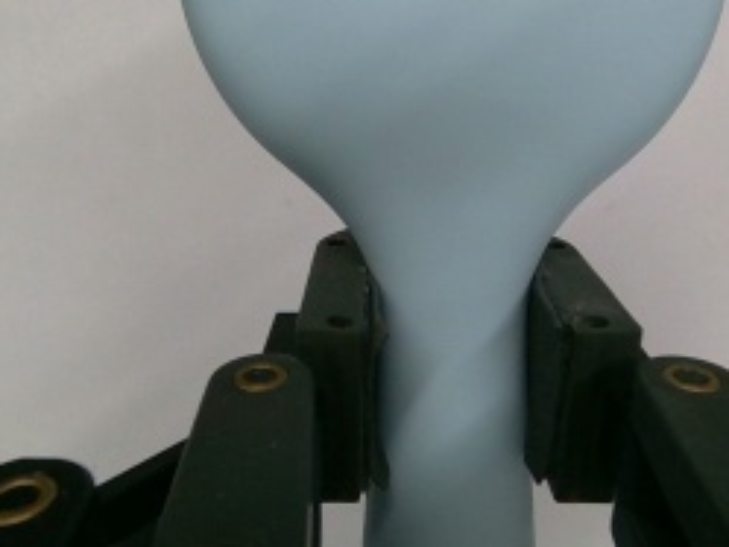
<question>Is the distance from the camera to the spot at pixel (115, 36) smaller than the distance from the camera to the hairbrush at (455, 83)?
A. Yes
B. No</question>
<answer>B</answer>
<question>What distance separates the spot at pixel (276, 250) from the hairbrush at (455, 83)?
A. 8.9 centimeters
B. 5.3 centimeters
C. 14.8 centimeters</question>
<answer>C</answer>
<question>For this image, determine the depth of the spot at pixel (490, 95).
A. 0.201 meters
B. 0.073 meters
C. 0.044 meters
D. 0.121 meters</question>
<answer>B</answer>
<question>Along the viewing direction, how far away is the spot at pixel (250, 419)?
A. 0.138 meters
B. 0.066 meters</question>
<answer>B</answer>
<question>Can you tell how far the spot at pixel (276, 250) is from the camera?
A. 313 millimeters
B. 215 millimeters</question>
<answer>B</answer>
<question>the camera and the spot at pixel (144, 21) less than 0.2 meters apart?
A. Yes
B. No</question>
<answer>B</answer>
